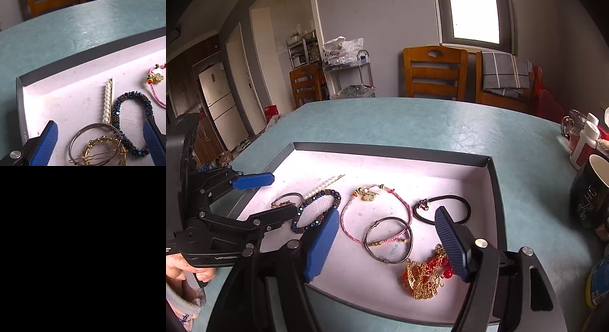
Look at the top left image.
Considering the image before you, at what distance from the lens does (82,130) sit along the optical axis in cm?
15.4

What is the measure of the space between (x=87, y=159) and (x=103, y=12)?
341 millimetres

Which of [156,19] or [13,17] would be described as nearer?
[156,19]

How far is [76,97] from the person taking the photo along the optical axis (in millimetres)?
189

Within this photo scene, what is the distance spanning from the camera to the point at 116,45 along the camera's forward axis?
19.3cm

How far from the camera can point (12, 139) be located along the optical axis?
0.166 metres

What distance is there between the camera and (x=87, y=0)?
1.031 metres

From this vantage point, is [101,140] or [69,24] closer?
[101,140]

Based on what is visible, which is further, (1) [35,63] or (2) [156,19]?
(2) [156,19]

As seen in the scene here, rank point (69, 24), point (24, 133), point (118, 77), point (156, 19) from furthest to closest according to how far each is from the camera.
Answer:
1. point (69, 24)
2. point (156, 19)
3. point (118, 77)
4. point (24, 133)

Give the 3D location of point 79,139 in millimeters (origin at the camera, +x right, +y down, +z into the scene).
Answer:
(-4, 56, 151)

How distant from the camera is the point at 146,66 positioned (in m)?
0.203

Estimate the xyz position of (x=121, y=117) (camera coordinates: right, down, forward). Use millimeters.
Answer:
(39, 36, 158)

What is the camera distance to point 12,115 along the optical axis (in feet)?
0.629

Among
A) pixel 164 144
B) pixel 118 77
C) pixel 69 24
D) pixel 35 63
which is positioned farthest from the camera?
pixel 69 24

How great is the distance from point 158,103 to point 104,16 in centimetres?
26.0

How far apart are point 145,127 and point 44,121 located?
0.112 meters

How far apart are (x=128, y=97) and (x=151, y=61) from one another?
7.4 cm

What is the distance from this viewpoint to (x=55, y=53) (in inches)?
10.58

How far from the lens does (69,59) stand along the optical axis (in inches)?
7.24

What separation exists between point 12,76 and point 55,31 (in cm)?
14.1

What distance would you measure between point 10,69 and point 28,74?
0.366ft

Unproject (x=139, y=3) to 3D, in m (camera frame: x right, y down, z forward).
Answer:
(0.152, -0.223, 0.384)
